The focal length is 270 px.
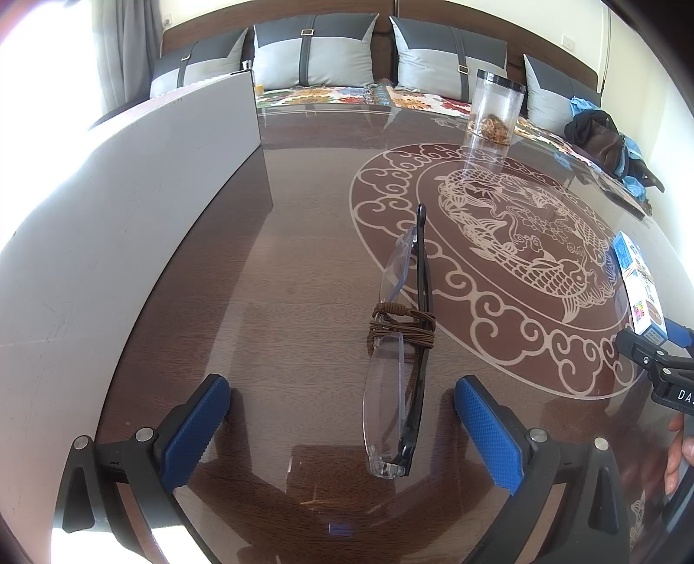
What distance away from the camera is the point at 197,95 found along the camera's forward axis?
138mm

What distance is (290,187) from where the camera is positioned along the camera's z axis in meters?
0.21

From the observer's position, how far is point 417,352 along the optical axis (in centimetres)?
12.4

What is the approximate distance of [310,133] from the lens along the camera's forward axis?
0.970ft

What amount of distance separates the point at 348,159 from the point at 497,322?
0.679 feet

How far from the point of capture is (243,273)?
0.15 meters

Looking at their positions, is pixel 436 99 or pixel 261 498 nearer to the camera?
pixel 261 498

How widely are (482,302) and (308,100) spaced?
846 millimetres

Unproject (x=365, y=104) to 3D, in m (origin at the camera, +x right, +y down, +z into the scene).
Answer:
(0.047, -0.369, 0.404)

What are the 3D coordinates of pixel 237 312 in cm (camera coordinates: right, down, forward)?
(-5.6, 0.6, 13.8)

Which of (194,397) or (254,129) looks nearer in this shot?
(194,397)

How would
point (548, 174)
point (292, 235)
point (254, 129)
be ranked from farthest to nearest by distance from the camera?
point (548, 174) → point (254, 129) → point (292, 235)

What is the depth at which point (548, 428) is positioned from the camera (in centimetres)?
9.5

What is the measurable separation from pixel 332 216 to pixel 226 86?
0.17 metres

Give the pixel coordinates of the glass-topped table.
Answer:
[304,269]

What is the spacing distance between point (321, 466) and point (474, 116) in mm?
492

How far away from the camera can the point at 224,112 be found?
0.600 ft

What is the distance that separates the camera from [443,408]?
0.353 feet
